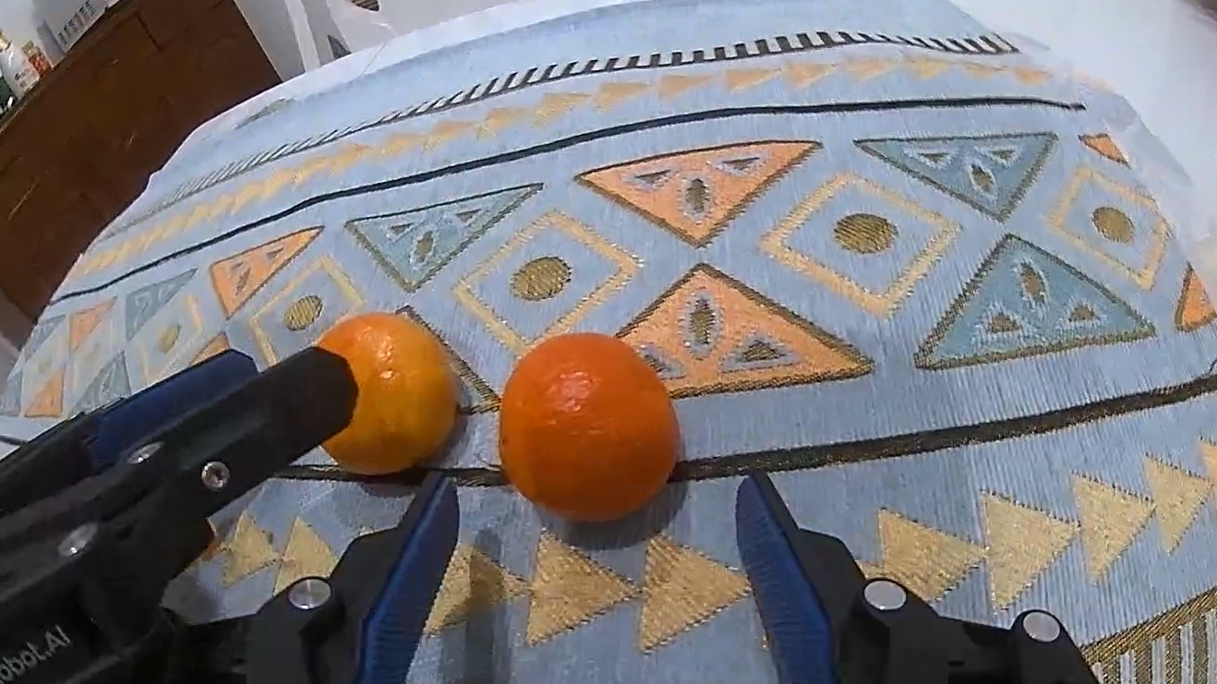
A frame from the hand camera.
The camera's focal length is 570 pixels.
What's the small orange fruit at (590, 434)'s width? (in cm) 3.7
